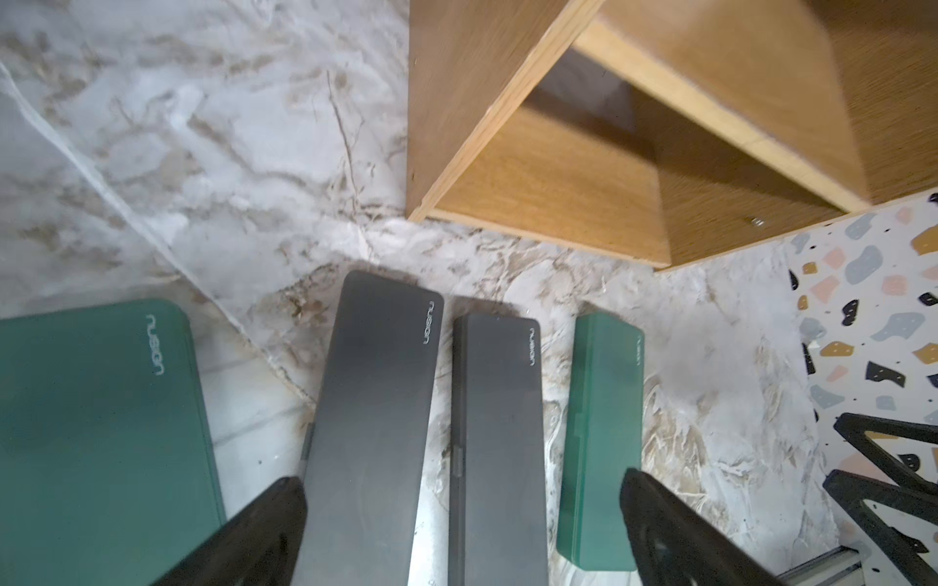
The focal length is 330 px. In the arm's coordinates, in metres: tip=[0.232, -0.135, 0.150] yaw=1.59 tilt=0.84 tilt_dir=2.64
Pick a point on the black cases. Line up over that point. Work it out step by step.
Black cases: at (370, 406)
Where the gripper would land: (368, 440)
Gap right in the image ≈ -0.001 m
Gap up in the image ≈ 0.018 m
Image right, in the arm's axes = (cos(yaw), sin(yaw)) = (cos(1.59), sin(1.59)) = (-0.019, 1.000)
Image up, in the arm's axes = (-sin(yaw), cos(yaw)) = (-1.000, -0.019)
Move = gap right × image right + gap up × image up = -0.001 × (-0.019, 1.000) + 0.018 × (-1.000, -0.019) = (-0.018, -0.001) m
New position = tip + move = (0.232, -0.135) + (-0.018, -0.001) = (0.214, -0.136) m
Length of the move = √((-0.018)² + (-0.001)²) = 0.018 m
Lined up already (within 0.02 m)? 0.018 < 0.02, so yes
